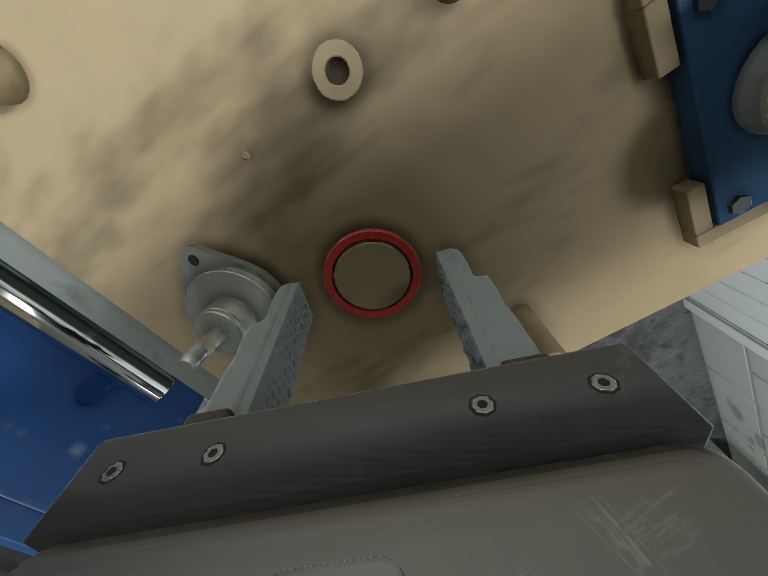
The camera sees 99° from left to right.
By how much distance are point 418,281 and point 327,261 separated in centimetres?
4.6

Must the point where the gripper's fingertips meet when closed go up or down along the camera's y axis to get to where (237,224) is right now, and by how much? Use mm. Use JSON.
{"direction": "up", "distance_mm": 29}

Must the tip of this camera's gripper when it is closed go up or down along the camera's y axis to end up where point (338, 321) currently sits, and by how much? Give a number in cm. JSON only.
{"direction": "down", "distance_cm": 2.1}

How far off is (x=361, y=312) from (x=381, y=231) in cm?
4.5

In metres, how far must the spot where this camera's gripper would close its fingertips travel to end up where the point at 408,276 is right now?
0.02

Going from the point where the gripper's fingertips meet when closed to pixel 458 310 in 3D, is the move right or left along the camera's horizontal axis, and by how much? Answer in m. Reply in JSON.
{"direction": "right", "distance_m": 0.031}

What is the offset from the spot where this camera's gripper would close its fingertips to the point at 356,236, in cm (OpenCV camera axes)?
(-0.7, -2.2, -0.3)

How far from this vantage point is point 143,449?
6.6 centimetres

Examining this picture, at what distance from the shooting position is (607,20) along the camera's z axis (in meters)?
0.12

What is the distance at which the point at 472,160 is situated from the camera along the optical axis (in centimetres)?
14.6

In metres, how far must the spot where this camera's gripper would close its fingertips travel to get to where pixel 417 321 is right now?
0.05

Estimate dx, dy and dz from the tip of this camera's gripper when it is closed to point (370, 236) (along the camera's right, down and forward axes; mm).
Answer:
(0, -22, -3)

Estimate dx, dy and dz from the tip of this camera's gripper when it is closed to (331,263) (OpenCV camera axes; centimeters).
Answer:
(-1.9, -1.0, 0.3)

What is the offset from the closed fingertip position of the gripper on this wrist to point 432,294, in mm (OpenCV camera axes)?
(33, 5, 28)

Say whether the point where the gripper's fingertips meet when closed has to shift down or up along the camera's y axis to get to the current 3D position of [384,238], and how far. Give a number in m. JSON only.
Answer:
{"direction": "up", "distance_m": 0.021}

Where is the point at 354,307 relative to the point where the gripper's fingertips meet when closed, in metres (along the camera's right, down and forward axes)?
(-0.009, 0.011, 0.016)

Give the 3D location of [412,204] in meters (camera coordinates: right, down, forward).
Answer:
(0.014, -0.040, 0.155)

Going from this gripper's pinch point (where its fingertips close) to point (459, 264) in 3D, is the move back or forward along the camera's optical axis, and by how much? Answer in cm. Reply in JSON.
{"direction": "back", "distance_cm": 2.4}

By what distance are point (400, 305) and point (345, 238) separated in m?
0.04

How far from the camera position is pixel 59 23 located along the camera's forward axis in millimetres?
117
